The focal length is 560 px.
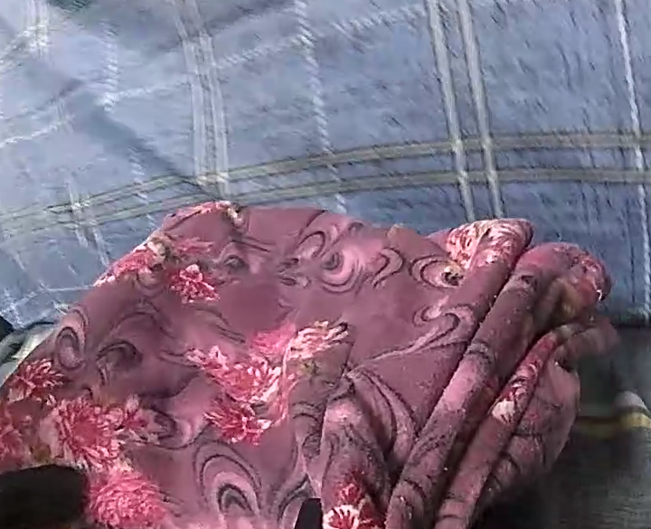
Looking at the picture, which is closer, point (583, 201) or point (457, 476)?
point (457, 476)

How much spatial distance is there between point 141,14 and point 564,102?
255 mm

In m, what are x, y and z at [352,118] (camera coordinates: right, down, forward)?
(0.012, -0.074, 0.278)

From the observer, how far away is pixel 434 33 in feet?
0.79

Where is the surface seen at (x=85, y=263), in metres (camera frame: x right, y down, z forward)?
(-0.197, -0.007, 0.430)

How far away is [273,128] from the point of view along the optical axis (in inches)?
11.86

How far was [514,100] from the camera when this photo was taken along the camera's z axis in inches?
9.24

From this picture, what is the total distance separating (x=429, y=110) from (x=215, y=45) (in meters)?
0.13

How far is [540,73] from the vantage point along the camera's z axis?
224mm

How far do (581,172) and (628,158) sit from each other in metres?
0.02

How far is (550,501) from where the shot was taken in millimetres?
169

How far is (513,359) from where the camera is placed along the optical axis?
125mm

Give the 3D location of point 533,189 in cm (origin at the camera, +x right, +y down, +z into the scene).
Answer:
(9.4, -3.7, 24.5)

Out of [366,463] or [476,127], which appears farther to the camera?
[476,127]

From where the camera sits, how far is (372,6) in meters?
0.25

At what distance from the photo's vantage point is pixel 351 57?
266mm

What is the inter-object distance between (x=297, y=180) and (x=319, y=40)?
0.08m

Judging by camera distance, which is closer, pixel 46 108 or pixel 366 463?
pixel 366 463

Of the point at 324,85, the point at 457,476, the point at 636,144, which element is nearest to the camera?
the point at 457,476

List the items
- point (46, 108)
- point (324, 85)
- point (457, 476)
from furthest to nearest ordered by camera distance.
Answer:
point (46, 108)
point (324, 85)
point (457, 476)

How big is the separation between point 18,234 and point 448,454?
1.556ft

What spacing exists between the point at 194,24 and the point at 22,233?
272 mm

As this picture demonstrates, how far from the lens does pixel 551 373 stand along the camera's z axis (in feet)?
0.40
